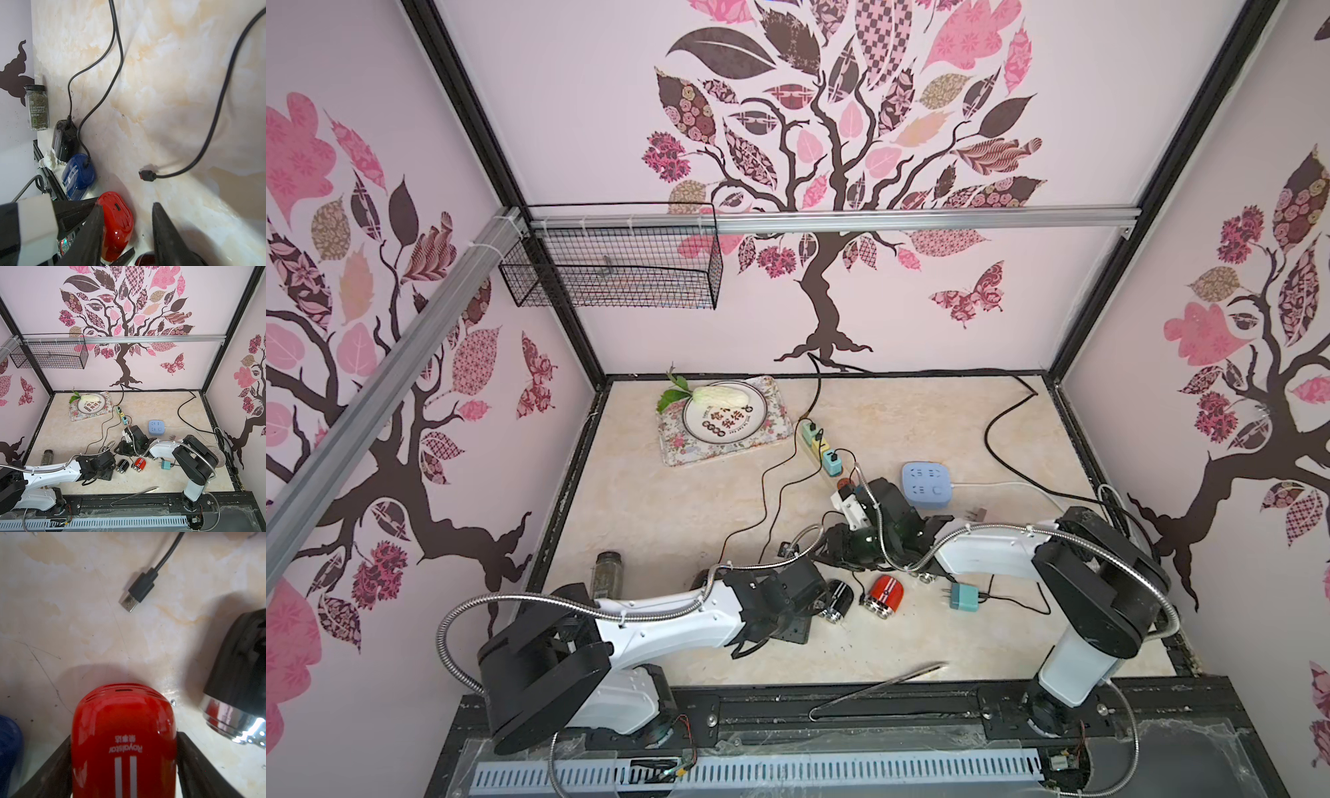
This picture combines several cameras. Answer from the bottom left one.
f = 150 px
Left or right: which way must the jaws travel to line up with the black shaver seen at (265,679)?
right
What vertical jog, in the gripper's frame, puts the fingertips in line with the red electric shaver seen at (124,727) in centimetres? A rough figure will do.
3 cm up
